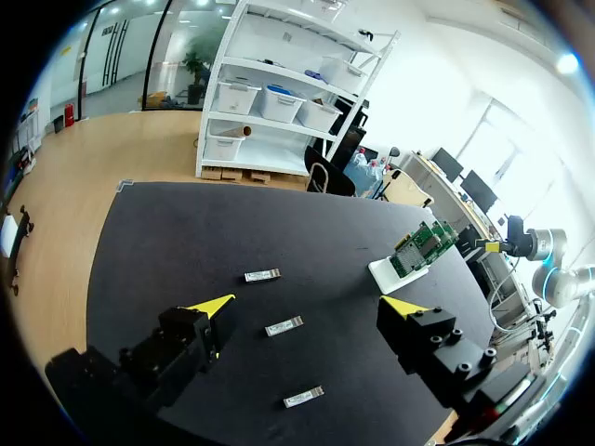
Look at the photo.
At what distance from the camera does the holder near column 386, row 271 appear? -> About 41.5 centimetres
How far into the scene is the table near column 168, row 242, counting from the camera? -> About 25.3 centimetres
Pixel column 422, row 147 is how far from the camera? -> About 262.4 centimetres
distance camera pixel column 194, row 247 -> About 27.1 centimetres
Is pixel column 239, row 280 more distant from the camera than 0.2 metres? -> Yep
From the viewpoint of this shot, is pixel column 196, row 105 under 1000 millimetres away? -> Nope
